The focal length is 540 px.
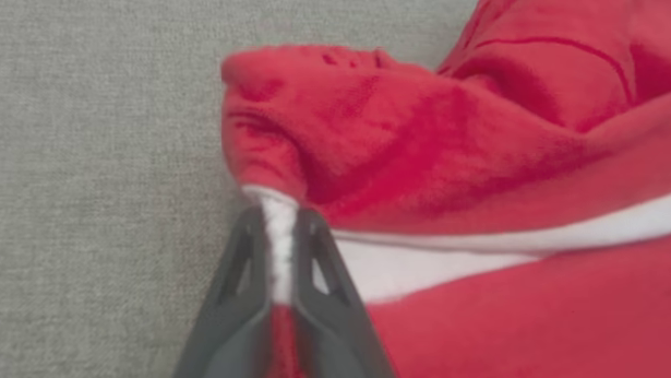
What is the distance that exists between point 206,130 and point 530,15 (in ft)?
0.30

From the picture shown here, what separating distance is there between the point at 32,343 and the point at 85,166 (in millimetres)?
47

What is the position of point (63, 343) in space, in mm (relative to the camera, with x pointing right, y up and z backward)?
(-57, -33, -109)

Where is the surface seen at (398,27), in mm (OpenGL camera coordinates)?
(23, 60, -200)

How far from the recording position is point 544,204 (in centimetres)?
12.5

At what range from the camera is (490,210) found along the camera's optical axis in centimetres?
12.3

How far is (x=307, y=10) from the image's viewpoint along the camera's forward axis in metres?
0.20

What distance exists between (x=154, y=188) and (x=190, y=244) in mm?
19

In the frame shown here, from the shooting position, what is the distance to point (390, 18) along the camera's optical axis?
0.20 meters

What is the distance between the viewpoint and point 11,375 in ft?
0.34

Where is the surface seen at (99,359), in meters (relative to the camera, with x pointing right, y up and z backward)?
(-0.049, -0.036, -0.109)

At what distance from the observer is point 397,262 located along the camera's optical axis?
121 mm

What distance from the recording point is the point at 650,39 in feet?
0.49

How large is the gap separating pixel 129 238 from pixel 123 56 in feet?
0.22

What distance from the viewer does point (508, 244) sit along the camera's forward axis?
0.415 feet

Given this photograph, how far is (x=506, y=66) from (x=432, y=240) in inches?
1.74

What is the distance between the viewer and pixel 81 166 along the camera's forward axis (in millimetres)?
135
